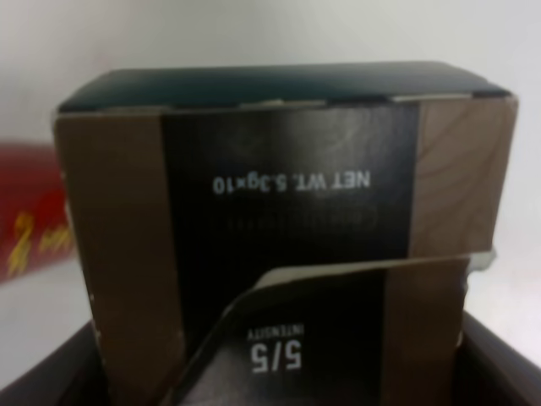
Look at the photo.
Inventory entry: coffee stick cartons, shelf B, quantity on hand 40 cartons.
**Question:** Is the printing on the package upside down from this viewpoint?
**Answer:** Yes, it's upside down.

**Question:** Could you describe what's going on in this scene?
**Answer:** A small brown and black carton with pale lettering fills the middle of the view, close to the camera and upside down, with dark gripper parts at the bottom edge. To the left is a blurry red object with yellow markings. The background is a plain, pale surface.

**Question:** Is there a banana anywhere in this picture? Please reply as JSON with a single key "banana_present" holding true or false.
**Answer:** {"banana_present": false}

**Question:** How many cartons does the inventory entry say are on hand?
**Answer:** 40 cartons

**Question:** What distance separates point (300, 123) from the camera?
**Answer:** 0.064 m.

